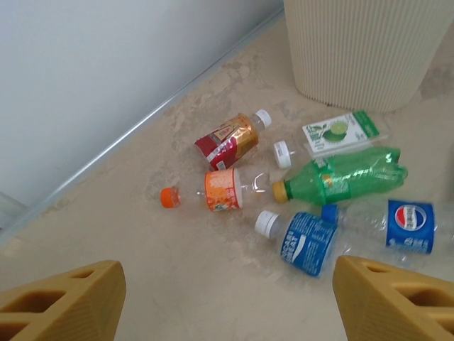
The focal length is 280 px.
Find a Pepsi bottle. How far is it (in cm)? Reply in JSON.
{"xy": [420, 227], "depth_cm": 28.0}
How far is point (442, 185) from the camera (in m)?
0.355
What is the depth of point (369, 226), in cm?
30.6
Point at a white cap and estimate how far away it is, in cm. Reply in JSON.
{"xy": [265, 219], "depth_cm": 33.9}
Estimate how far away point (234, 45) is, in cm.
68.8
